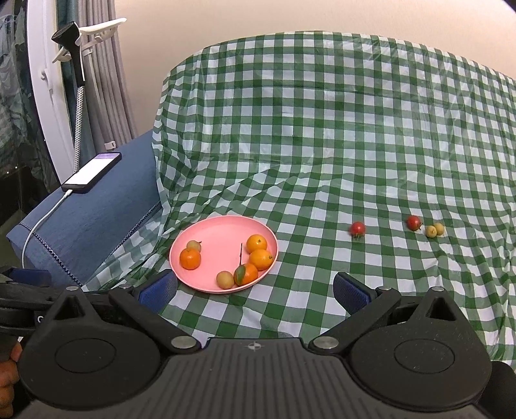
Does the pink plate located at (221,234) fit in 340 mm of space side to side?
Yes.

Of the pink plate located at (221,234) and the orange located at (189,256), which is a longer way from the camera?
The pink plate lies farther out.

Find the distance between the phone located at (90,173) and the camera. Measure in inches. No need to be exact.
Looks like 16 in.

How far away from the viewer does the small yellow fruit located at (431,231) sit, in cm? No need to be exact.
Looks like 43 cm.

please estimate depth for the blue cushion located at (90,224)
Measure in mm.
Somewhere near 364 mm.

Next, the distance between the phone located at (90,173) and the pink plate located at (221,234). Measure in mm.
About 313 mm, straight-line.

